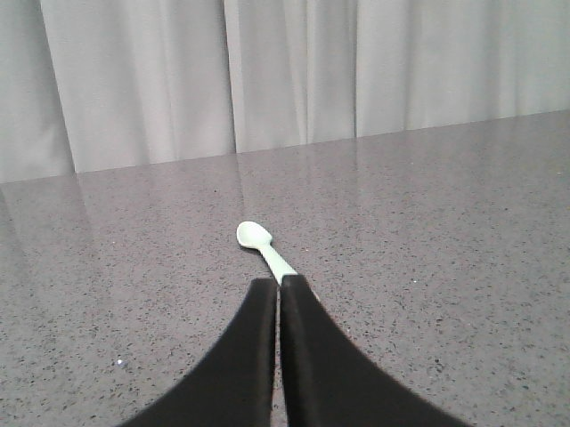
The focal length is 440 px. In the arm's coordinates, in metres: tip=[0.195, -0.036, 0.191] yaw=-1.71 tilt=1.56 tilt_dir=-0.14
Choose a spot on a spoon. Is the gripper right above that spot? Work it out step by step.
Spoon: at (252, 235)
Spot straight below the gripper: below the image
Offset right in the image: about -0.022 m
Offset up in the image: about 0.290 m
Image right, in the arm's axes = (cos(yaw), sin(yaw)) = (cos(-1.71), sin(-1.71)) = (-0.139, -0.990)
Image up, in the arm's axes = (-sin(yaw), cos(yaw)) = (0.990, -0.139)
Move = offset right * image right + offset up * image up = -0.022 * (-0.139, -0.990) + 0.290 * (0.990, -0.139) = (0.290, -0.019) m
Goal = tip + move = (0.195, -0.036) + (0.290, -0.019) = (0.485, -0.055) m
Length of the move = sqrt(0.290^2 + (-0.019)^2) = 0.291 m
Lined up (within 0.02 m)? 0.291 >= 0.02, so no
